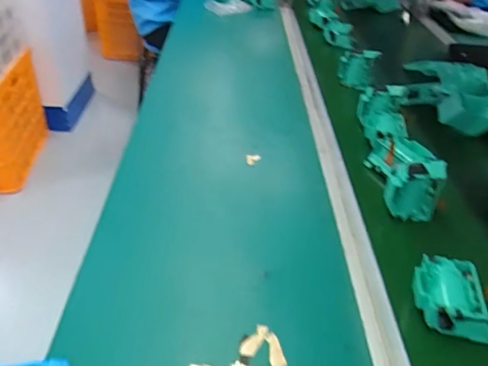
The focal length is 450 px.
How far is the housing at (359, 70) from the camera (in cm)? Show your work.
Opposite edges: (339, 57), (379, 57)
Real size ~ 8.4 cm
Size in pixels = 379 - 339 = 40 px
Depth = focal length * real size / size in pixels = 450 * 8.4 / 40 = 94.5 cm
